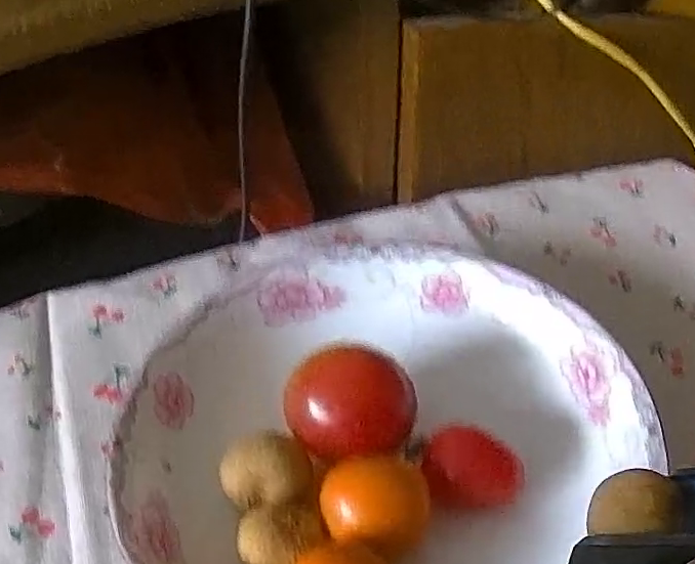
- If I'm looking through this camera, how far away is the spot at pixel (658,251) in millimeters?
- 347 mm
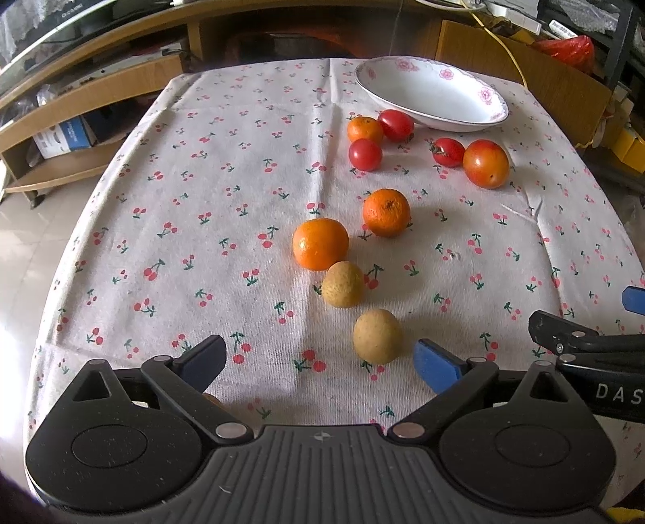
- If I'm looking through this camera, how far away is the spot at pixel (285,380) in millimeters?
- 155 mm
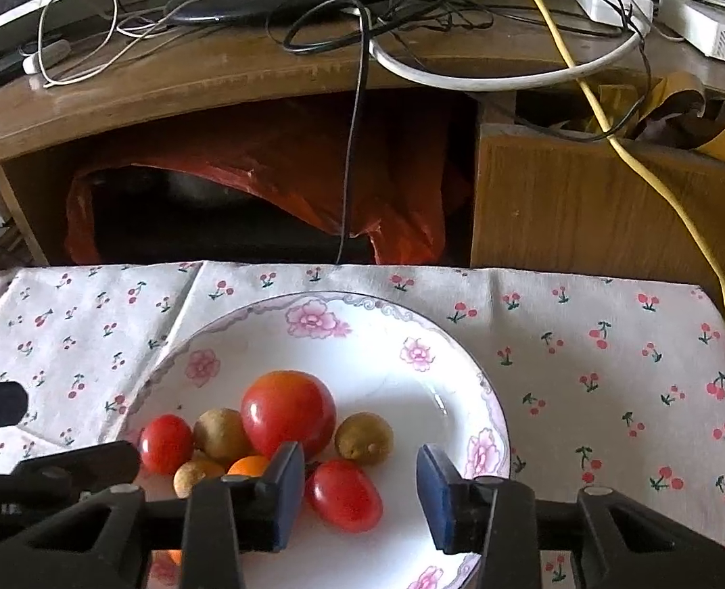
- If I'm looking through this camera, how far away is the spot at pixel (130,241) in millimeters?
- 432 mm
